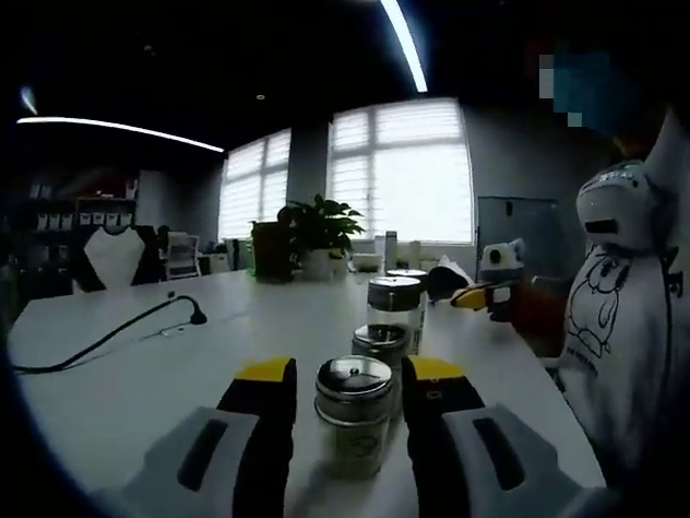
> Say how much deeper the point at <240, 172> sits than the point at <513, 296>.
3.29 m
> Give me the depth of the point at <304, 139>.
2.94 m
> How far from the camera would you say the point at <432, 216> is?
2.32 m
